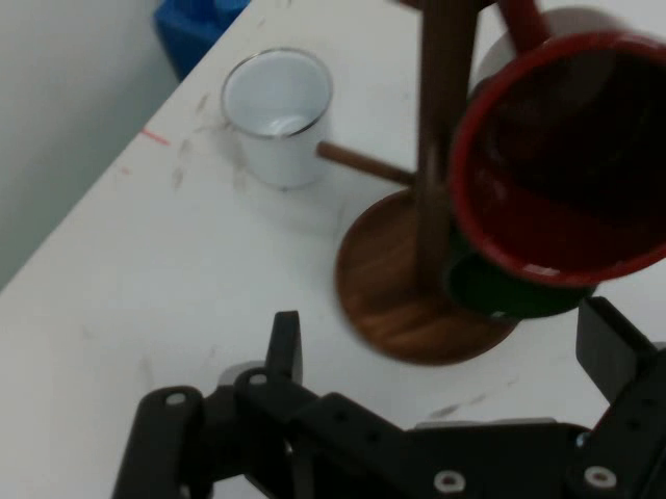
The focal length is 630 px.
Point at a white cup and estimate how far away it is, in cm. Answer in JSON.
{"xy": [276, 113], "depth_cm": 52.3}
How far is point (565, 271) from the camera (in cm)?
25.9
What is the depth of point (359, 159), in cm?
33.6
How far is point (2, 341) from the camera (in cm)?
48.7
